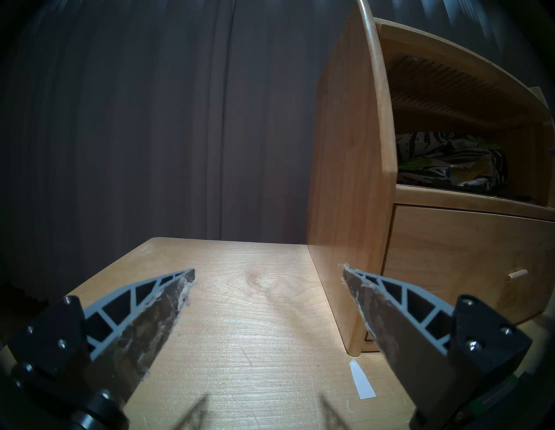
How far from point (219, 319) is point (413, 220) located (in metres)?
0.233

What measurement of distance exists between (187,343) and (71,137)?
4.070 ft

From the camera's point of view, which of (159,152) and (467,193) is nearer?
(467,193)

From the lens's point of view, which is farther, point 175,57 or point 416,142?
point 175,57

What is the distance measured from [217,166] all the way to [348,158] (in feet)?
2.580

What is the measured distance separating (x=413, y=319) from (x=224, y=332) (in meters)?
0.215

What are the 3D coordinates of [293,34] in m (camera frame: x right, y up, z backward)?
(0.091, 0.844, -0.883)

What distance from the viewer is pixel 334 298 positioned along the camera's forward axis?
263mm

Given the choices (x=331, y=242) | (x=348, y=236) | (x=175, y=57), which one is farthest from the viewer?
(x=175, y=57)

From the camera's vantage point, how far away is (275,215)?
0.983m

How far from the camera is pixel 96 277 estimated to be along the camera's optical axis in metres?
0.312

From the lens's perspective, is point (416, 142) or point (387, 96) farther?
point (416, 142)

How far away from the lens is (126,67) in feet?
2.694

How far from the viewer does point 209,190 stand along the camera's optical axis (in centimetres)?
95.0

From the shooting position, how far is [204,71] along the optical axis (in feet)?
2.856

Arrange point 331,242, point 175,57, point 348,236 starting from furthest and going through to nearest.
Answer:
point 175,57, point 331,242, point 348,236

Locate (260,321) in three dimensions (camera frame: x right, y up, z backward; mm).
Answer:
(-16, -129, -245)

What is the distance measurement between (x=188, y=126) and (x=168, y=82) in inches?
9.07

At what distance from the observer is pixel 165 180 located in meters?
0.928

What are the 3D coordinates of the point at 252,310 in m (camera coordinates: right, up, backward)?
(-0.028, -0.125, -0.265)

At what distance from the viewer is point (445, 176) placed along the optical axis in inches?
10.39

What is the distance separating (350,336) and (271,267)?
0.206 meters

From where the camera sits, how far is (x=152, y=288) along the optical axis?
7.9 cm
